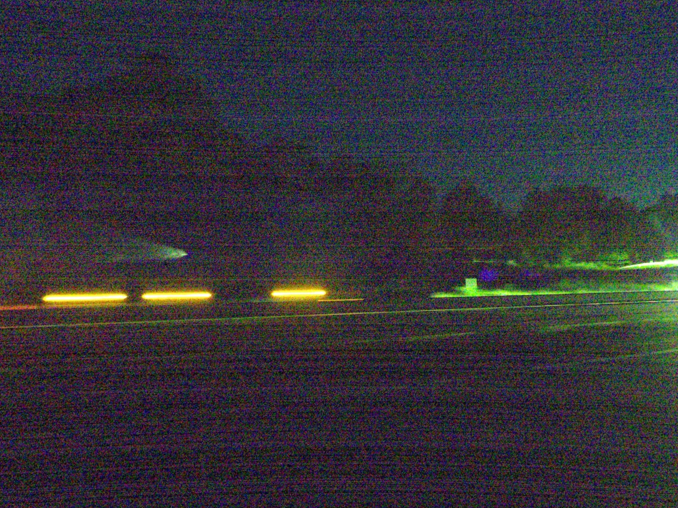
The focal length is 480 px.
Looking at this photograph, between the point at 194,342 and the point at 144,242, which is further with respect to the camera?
the point at 144,242

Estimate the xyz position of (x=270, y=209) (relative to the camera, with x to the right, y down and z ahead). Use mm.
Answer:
(-2016, -1276, 14473)

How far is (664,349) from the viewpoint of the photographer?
8288 millimetres

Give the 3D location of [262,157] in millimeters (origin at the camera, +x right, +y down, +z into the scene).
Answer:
(-6602, -7994, 42412)

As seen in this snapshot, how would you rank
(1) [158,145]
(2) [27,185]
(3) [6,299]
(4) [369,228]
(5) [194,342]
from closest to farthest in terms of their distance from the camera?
(5) [194,342] < (2) [27,185] < (3) [6,299] < (4) [369,228] < (1) [158,145]

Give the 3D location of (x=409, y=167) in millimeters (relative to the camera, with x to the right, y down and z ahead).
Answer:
(6147, -7257, 42201)

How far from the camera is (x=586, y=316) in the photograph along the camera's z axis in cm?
887

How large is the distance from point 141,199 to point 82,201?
1339 mm

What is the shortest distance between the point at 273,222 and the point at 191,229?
2.35 meters

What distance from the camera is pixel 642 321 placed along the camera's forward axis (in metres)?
11.3

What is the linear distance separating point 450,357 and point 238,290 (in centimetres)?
806

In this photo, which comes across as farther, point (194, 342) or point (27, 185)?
point (27, 185)

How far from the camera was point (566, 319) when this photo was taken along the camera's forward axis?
8.51 m

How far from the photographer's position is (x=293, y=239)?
14788 mm

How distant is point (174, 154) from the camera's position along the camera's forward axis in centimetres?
2545

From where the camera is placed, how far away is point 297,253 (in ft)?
48.8

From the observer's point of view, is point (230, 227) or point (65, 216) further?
point (230, 227)

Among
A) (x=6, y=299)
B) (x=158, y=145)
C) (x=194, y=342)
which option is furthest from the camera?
(x=158, y=145)

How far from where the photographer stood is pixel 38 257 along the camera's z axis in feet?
38.9

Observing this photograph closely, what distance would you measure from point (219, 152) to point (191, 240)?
15.3 m

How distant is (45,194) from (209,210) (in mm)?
3847

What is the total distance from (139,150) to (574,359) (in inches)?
994

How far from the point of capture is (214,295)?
51.0 feet
